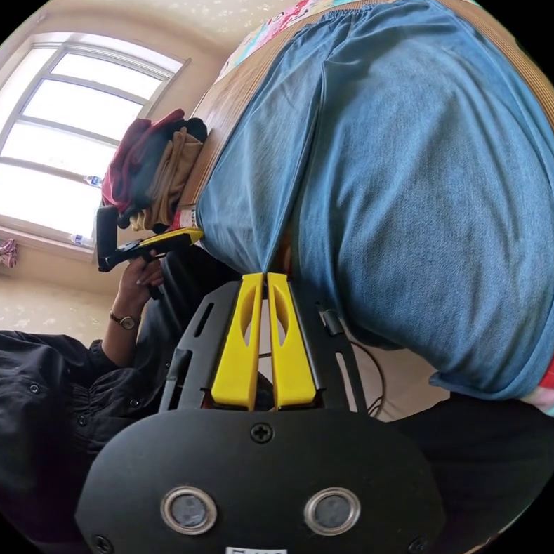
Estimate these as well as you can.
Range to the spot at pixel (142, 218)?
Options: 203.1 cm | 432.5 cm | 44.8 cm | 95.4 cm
44.8 cm
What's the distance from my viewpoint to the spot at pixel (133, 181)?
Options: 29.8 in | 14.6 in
14.6 in
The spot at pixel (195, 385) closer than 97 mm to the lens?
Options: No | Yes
Yes
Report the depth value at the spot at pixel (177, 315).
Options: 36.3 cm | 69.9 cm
36.3 cm
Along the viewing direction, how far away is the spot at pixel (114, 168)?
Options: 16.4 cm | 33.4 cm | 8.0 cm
33.4 cm
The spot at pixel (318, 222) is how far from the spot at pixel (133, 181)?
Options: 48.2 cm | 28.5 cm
48.2 cm
